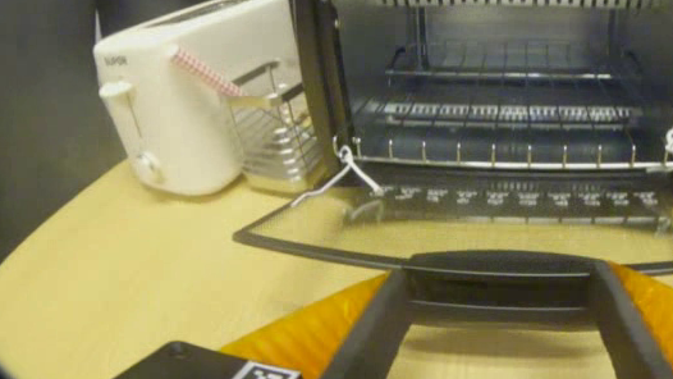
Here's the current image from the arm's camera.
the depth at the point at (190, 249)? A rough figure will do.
About 34 cm.
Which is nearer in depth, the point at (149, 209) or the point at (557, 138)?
The point at (557, 138) sits closer.
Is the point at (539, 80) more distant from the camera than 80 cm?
No
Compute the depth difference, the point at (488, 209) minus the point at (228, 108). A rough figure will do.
Depth difference is -6 cm.
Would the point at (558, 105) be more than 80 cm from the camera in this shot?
No
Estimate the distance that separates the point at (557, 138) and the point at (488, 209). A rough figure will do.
That's roughly 10 cm.
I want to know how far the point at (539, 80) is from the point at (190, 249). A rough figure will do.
39 cm
